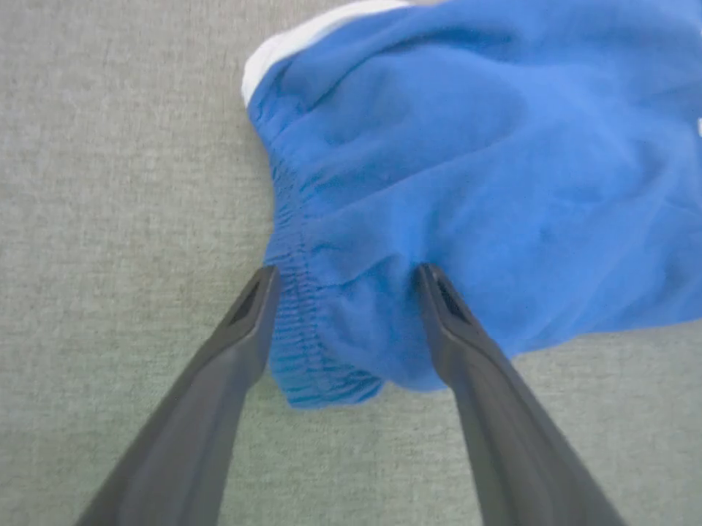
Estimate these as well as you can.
What's the as-the-crow-flies distance from the garment at (453, 183) to the spot at pixel (353, 50)?
Approx. 0.058 m
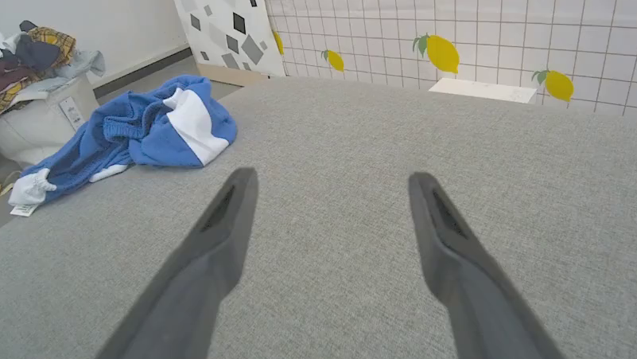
What's the as-the-crow-flies distance from the spot at pixel (9, 99) to the spot at pixel (207, 180)?
Approx. 1.170 m
